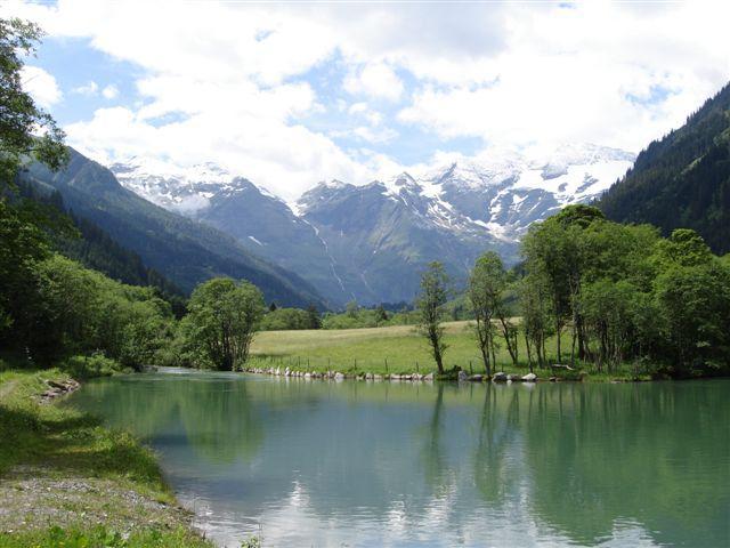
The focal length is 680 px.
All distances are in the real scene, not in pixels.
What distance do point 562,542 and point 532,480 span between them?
9409 mm

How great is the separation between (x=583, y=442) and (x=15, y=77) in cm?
3665

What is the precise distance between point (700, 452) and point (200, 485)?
1037 inches

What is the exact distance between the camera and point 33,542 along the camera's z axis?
1402cm

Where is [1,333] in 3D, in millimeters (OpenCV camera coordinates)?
(-41248, 6799, 77188)

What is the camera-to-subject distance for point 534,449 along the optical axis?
3903 cm

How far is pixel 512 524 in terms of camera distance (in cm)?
2345

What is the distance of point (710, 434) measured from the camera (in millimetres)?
42938

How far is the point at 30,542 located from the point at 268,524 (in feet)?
33.7

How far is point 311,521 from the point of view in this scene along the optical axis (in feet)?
78.2

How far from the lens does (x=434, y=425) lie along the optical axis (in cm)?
4922

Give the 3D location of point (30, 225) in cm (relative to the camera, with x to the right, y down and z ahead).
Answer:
(-1620, -235, 3291)

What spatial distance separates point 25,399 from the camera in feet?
155

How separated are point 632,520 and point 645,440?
18966mm

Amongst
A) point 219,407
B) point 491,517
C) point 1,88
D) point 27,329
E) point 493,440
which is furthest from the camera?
point 27,329

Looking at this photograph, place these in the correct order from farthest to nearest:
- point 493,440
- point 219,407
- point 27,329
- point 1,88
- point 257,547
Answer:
1. point 27,329
2. point 219,407
3. point 493,440
4. point 1,88
5. point 257,547

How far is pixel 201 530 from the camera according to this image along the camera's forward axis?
69.6 ft

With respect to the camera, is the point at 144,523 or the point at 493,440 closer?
the point at 144,523

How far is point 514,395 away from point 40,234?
50189mm

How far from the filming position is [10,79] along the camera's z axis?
3216 cm

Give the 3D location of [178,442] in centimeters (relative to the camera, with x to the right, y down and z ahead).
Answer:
(-1135, 1024, 4138)

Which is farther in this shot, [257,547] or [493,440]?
[493,440]

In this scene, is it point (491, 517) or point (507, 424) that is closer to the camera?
point (491, 517)
